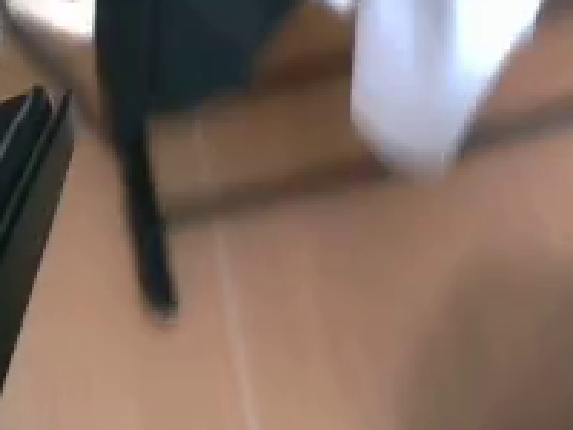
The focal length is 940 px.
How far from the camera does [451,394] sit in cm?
114.5

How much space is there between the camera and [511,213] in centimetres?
120.6

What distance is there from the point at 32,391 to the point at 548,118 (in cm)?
77.1

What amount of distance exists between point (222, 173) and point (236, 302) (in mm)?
185

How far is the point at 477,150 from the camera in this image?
48.68 inches

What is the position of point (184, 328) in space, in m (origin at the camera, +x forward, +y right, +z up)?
(1.236, -0.131, -0.145)

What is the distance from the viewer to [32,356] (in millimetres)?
1253

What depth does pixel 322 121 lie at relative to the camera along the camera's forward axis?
129.5 cm

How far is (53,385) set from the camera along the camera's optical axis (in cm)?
123.9

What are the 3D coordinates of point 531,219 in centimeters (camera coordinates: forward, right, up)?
(119.9, 32.1, -0.4)

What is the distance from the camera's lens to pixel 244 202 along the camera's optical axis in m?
1.28

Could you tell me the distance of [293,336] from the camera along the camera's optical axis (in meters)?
1.21

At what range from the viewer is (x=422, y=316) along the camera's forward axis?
1182mm

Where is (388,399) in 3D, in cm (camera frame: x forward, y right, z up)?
(115.7, 12.7, -22.6)

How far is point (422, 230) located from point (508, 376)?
21.7 centimetres

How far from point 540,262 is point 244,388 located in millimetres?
409

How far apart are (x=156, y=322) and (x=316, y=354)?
219mm
